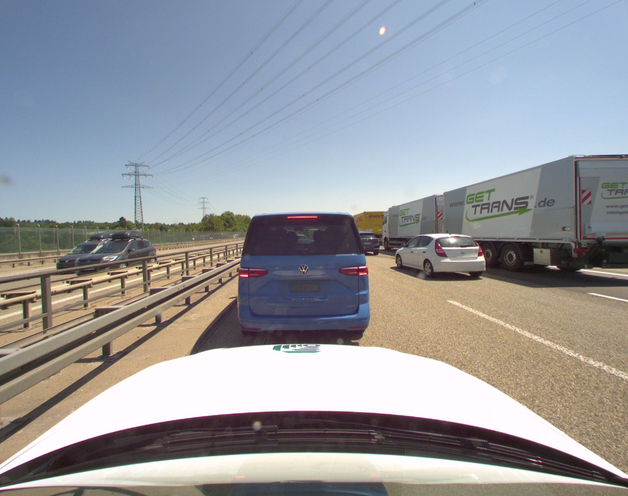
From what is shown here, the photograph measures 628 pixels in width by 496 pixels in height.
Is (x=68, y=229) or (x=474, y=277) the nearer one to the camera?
(x=474, y=277)

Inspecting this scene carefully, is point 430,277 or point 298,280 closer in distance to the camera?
point 298,280

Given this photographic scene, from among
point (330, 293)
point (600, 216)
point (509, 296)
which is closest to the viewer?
point (330, 293)

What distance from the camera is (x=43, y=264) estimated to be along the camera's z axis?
80.9ft

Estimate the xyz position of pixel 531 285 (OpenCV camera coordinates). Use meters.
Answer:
(5.96, 1.00, 8.63)

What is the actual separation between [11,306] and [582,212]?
13492 millimetres

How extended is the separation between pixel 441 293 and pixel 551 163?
19.7 ft

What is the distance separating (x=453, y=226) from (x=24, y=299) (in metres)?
16.0

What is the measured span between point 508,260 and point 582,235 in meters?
3.09

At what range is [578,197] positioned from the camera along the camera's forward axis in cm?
884

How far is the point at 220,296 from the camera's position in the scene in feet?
22.5

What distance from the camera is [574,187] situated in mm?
8832

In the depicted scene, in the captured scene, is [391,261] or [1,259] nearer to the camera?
[391,261]

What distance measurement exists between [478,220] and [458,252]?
4.57 metres

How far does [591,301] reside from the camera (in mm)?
6675

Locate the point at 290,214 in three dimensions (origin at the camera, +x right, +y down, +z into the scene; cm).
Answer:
(-33, -45, 387)

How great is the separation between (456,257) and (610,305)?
3.76m

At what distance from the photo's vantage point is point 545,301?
22.1ft

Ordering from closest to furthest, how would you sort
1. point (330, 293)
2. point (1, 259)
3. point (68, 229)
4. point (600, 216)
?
1. point (330, 293)
2. point (600, 216)
3. point (1, 259)
4. point (68, 229)

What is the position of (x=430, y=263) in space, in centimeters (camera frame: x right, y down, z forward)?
(386, 50, 1018)

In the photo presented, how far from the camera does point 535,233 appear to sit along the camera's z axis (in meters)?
10.3

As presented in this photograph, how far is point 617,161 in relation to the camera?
8.85 m

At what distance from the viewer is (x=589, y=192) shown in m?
8.78
